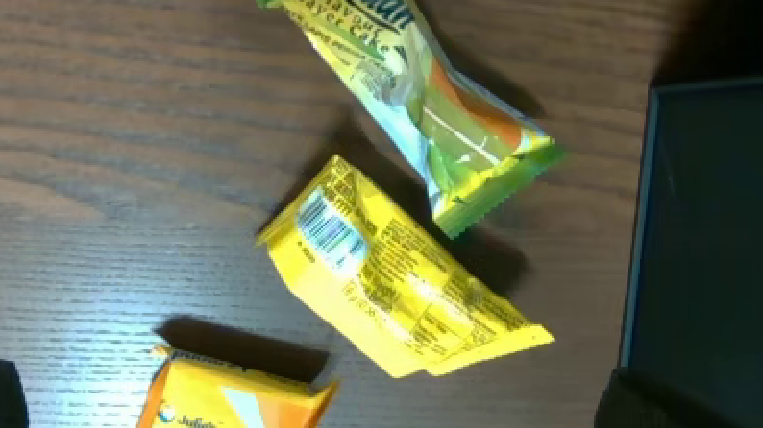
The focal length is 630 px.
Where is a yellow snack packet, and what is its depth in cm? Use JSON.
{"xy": [371, 273], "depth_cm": 23.0}
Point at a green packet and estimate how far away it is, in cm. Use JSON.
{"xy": [475, 146], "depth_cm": 22.6}
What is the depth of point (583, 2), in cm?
25.6
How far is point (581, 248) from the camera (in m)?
0.27
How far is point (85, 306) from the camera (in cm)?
25.3
